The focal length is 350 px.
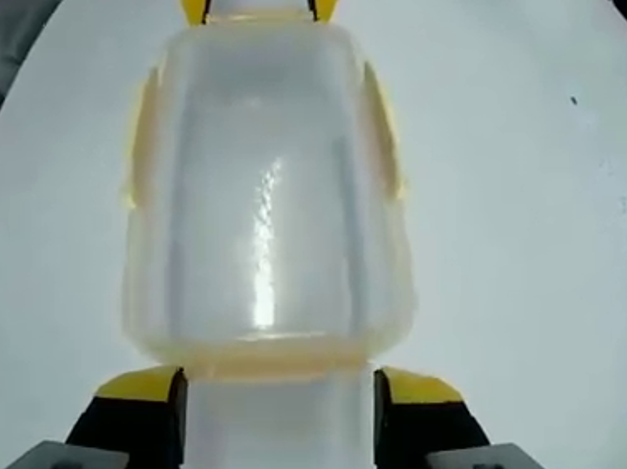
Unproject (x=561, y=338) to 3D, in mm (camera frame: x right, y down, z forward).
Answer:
(184, 77, 203)

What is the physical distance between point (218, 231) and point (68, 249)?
0.101m

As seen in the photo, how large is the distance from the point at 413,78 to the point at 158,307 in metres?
0.253

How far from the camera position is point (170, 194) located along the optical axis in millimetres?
197

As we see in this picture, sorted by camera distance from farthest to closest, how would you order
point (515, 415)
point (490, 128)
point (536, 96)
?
point (536, 96) > point (490, 128) > point (515, 415)

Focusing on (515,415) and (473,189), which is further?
(473,189)

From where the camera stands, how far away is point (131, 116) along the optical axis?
0.721 ft

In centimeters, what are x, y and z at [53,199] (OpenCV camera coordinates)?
(-17.5, -2.2, 19.2)

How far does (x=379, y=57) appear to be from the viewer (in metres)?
0.267

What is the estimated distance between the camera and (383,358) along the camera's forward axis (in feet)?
0.613

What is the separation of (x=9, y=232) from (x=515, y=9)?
0.610 metres

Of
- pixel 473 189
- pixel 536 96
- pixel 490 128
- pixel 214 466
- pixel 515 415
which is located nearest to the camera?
pixel 214 466

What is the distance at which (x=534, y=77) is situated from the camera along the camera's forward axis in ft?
0.974

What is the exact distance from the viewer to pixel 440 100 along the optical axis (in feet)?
0.847

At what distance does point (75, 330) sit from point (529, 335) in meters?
0.289

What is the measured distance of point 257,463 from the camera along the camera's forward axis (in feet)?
0.522

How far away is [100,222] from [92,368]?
9.1 centimetres

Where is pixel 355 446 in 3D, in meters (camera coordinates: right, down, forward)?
(0.026, 0.117, 0.168)

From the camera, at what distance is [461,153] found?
0.794ft

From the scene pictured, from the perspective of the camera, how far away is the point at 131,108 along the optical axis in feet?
0.728

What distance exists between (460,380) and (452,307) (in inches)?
1.79

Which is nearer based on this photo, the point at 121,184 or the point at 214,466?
the point at 214,466

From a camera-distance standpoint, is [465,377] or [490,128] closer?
[465,377]
